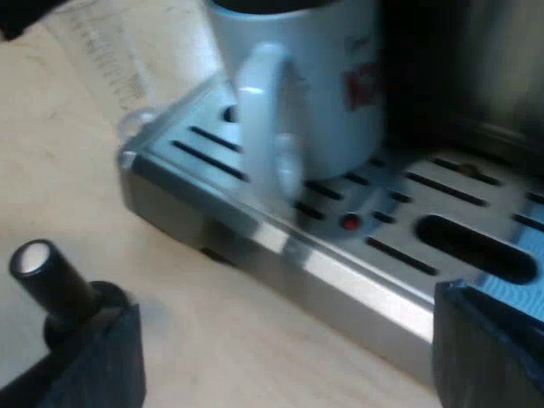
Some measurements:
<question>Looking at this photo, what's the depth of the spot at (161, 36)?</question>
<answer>around 529 millimeters</answer>
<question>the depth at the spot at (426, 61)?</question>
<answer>around 286 millimeters</answer>
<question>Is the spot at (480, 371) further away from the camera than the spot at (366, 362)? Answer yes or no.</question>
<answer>no</answer>
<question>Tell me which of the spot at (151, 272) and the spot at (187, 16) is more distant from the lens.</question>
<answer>the spot at (187, 16)</answer>
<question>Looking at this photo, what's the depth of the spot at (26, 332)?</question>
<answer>around 318 millimeters</answer>
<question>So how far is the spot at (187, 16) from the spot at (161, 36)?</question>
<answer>around 39 millimeters</answer>
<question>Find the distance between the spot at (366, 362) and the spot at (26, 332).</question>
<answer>around 198 millimeters</answer>
